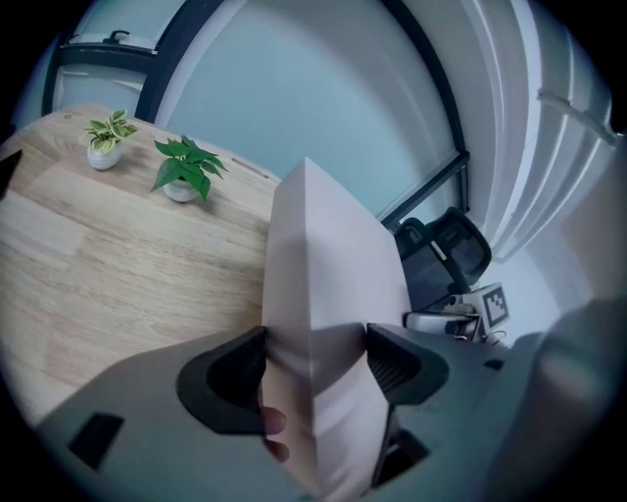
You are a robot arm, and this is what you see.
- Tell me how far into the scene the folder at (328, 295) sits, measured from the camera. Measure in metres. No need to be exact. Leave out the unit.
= 0.08
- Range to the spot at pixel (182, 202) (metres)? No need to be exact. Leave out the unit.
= 0.17
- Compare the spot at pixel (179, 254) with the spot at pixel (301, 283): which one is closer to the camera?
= spot at pixel (301, 283)
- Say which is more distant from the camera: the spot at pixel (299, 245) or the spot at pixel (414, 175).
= spot at pixel (414, 175)
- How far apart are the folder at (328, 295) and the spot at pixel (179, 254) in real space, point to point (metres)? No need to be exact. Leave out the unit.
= 0.18
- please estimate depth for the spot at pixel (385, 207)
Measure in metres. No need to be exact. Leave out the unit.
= 1.11
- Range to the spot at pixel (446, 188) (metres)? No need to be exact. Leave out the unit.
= 1.05
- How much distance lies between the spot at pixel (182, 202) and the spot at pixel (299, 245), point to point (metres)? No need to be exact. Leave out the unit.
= 0.22
